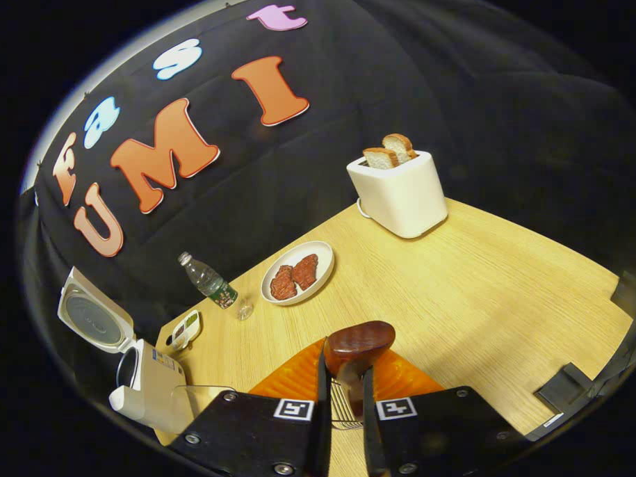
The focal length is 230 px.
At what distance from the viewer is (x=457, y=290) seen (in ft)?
0.904

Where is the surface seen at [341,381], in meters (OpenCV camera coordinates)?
(0.010, 0.084, 0.093)

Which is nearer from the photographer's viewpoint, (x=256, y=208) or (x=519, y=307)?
(x=519, y=307)

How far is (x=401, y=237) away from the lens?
45.9 centimetres

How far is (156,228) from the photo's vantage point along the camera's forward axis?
66.7 centimetres

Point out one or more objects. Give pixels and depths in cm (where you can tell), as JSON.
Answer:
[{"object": "white toaster", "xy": [397, 192], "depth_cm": 36.8}, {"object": "dark wooden spoon", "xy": [358, 338], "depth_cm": 9.5}, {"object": "wire chopstick holder", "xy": [339, 408]}, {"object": "water bottle", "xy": [208, 284]}, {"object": "cooker", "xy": [149, 386]}, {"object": "small condiment dish", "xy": [183, 328], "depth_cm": 60.5}]

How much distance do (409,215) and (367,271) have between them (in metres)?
0.148

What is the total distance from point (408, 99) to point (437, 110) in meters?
0.133

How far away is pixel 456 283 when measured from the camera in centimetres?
28.7

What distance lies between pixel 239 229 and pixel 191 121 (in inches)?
18.52

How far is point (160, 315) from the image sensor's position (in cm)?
83.6

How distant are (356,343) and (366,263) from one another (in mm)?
367

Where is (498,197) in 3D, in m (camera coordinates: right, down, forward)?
(0.703, -0.189, 0.657)

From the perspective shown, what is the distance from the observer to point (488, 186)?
0.677 m

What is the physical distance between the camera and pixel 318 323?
1.232ft

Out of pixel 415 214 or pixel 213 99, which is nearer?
pixel 415 214

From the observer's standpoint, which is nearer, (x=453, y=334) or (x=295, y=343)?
(x=453, y=334)

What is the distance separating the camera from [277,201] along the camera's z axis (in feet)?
2.459
